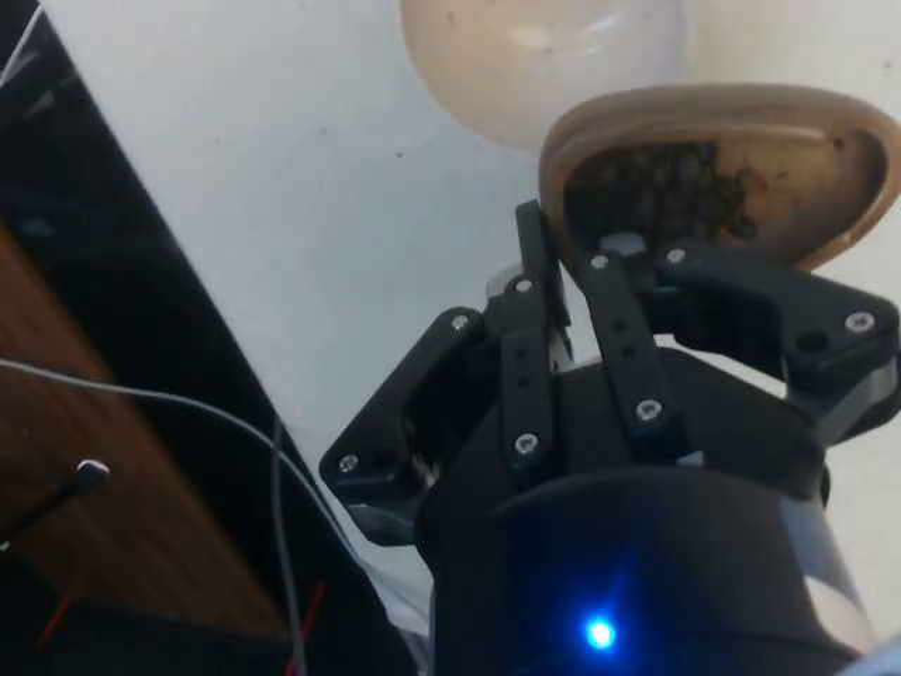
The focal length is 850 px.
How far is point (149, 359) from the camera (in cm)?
79.1
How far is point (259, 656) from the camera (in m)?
1.20
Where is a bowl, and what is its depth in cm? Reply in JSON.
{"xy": [542, 64], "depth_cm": 40.5}
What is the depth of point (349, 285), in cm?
57.1
